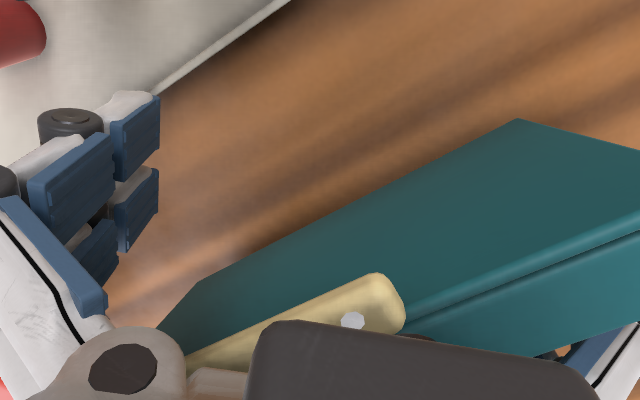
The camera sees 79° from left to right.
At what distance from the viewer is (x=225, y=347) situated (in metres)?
0.070

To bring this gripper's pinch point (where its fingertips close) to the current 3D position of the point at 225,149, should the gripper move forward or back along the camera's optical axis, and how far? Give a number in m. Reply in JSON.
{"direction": "forward", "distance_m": 0.020}

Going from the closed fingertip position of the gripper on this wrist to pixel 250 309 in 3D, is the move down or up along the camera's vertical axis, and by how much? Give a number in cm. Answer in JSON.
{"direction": "down", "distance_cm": 3.4}

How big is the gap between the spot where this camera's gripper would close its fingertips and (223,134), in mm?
51

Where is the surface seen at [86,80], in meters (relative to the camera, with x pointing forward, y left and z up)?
(0.149, 0.090, 0.046)

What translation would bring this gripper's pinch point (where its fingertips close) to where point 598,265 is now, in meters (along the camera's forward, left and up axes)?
(-0.090, -0.043, -0.014)

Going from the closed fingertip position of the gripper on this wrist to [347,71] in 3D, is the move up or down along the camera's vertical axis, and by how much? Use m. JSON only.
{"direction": "up", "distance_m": 0.047}

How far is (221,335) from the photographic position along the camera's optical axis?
0.102 metres

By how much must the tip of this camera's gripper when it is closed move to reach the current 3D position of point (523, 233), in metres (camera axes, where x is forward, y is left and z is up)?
(-0.082, -0.036, -0.010)

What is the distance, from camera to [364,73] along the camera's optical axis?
15.3 cm

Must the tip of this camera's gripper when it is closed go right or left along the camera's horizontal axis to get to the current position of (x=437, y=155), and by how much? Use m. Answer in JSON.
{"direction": "right", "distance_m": 0.052}

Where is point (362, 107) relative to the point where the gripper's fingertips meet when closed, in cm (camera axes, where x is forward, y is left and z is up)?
(1.1, -1.8, 3.5)

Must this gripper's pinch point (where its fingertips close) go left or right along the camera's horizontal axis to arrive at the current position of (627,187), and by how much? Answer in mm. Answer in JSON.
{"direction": "right", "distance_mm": 51}

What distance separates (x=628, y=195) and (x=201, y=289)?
0.470 feet

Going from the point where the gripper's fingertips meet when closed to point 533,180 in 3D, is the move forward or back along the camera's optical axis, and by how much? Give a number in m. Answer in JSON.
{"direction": "back", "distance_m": 0.065}

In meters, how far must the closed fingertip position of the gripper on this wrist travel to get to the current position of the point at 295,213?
0.041

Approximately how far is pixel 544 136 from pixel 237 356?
0.314 feet

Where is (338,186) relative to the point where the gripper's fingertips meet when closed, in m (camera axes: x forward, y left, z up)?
(0.030, -0.009, 0.003)

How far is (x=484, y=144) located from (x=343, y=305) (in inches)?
3.59

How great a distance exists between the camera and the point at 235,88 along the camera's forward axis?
6.15 inches
